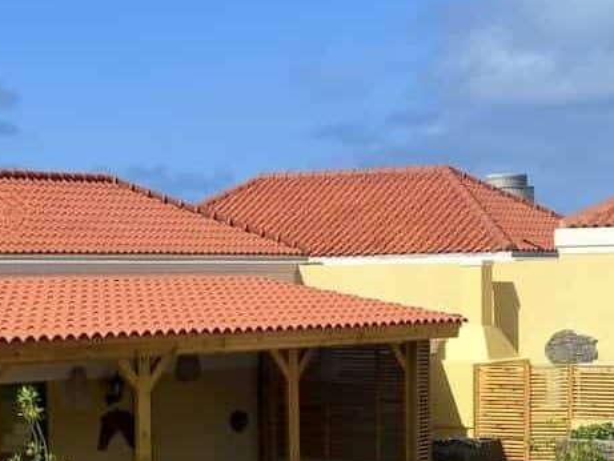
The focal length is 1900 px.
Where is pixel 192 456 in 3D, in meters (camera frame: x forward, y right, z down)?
(24.87, -1.51, 2.98)

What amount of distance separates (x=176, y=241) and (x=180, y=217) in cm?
189

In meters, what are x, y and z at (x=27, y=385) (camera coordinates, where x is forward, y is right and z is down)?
(21.82, -3.24, 1.80)

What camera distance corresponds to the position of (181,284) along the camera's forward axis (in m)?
25.9

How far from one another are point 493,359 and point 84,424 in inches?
327

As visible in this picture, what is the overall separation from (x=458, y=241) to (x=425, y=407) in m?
5.38

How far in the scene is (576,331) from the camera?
29.1 meters

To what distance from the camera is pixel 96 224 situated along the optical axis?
92.3ft

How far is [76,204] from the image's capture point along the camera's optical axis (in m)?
29.0

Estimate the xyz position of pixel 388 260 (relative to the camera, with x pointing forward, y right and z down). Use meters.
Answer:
(30.53, 1.29, 0.49)

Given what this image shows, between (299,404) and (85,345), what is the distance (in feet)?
22.5

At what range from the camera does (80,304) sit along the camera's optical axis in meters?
21.9

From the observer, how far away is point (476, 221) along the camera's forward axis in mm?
31297

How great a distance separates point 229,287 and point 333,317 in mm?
2683

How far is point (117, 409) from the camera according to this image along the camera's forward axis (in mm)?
23184

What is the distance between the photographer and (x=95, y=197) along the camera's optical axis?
29.9m

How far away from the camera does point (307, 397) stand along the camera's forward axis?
27671mm
